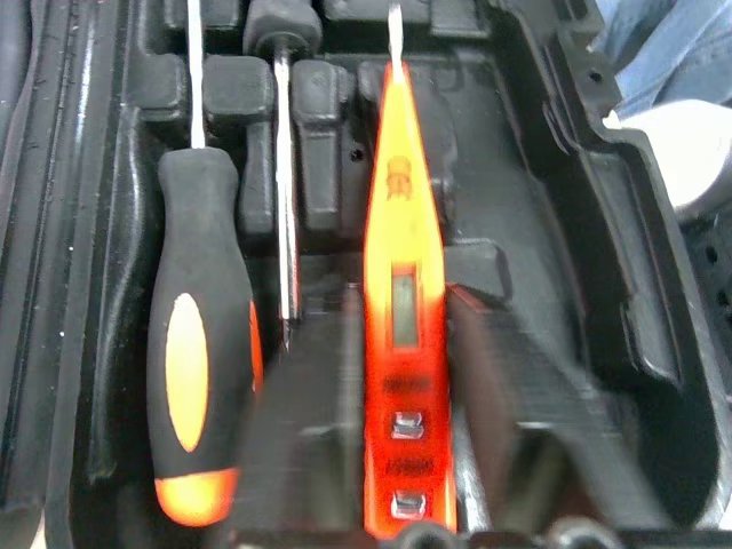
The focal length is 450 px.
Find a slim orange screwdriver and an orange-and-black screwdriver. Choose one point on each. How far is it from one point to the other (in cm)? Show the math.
Slim orange screwdriver: at (407, 452), depth ≈ 8.7 cm
Orange-and-black screwdriver: at (204, 353), depth ≈ 9.3 cm
Offset in the image plane ≈ 4.5 cm
Depth offset = 9.3 - 8.7 = 0.6 cm
Distance = sqrt(offset in the image plane^2 + depth offset^2) = sqrt(4.5^2 + 0.6^2) = 4.5 cm
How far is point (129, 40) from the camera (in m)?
0.121
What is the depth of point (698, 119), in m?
0.306
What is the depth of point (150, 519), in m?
0.091
